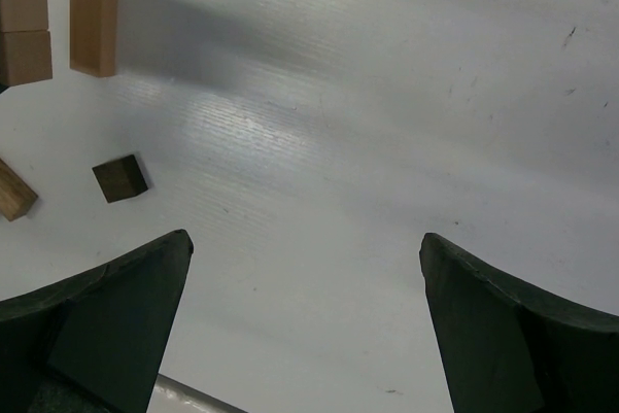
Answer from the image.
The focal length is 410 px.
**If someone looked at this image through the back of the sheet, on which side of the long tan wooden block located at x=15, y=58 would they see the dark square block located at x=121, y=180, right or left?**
left

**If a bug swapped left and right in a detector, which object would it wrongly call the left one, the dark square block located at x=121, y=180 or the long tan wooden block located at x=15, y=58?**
the dark square block

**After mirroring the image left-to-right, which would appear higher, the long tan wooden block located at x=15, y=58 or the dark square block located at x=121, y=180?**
the long tan wooden block

